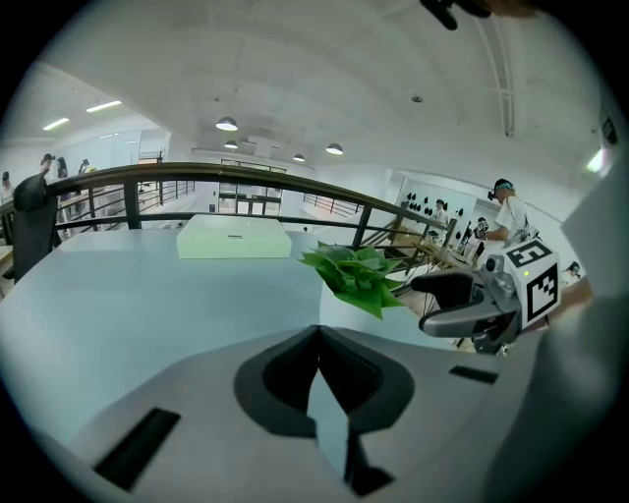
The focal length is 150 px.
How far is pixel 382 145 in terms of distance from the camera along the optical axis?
12.046ft

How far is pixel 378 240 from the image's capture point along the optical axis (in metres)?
3.626

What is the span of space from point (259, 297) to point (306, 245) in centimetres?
34.1

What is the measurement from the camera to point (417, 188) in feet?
14.895

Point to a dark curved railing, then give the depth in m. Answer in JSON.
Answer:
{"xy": [197, 172], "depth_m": 0.473}

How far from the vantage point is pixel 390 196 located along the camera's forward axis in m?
4.872

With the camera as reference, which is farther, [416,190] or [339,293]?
[416,190]

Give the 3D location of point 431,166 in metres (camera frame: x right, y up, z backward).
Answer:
(2.781, 2.054, -2.690)

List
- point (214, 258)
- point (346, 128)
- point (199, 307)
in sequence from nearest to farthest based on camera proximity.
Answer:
point (199, 307)
point (214, 258)
point (346, 128)

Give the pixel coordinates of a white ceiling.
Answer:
[324,70]

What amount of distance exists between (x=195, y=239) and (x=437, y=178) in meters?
5.559

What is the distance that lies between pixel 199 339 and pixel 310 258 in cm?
20.9

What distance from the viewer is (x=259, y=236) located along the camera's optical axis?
1.338 feet

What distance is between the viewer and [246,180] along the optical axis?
0.592 meters

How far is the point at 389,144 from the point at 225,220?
4.944 m

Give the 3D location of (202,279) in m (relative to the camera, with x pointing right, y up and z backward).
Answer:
(-0.246, -0.059, -0.278)

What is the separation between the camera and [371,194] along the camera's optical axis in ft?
15.107

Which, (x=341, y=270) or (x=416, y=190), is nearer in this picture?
(x=341, y=270)

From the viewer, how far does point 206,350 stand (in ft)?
0.521
